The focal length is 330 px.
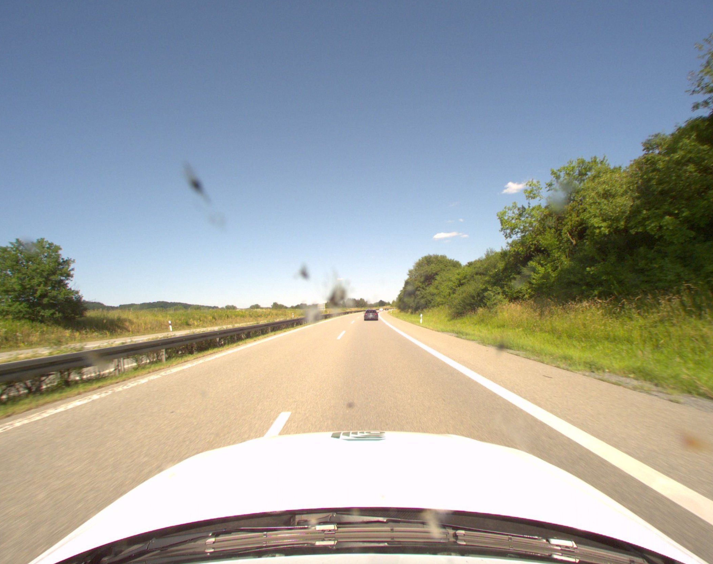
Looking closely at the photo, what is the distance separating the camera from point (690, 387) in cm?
590

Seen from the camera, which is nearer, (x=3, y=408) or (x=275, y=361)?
(x=3, y=408)

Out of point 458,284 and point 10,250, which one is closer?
point 10,250

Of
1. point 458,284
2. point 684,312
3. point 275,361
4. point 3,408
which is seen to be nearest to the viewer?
point 3,408

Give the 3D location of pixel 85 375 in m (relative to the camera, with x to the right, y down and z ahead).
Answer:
(-6.47, 2.21, 7.68)

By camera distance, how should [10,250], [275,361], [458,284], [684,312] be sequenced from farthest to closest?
[458,284], [10,250], [684,312], [275,361]

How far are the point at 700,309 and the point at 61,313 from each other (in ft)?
121

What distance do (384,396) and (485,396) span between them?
174 centimetres

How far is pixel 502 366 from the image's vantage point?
835 centimetres

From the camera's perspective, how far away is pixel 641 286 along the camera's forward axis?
12.3 meters

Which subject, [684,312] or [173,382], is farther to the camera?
[684,312]

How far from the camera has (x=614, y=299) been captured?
13907 mm

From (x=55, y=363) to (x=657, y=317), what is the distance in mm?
16086

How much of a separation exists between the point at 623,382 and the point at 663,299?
25.5 feet

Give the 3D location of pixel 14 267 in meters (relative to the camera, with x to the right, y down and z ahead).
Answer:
(-24.68, -1.01, 23.77)

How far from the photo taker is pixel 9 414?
185 inches

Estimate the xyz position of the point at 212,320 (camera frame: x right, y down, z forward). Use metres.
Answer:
(-21.81, 5.89, 49.56)

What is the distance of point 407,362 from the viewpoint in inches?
354

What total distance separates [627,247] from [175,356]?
1893 centimetres

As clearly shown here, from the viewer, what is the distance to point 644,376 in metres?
6.85

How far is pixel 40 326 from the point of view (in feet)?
78.4

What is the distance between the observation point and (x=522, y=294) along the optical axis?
2151 centimetres

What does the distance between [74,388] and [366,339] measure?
11.2m
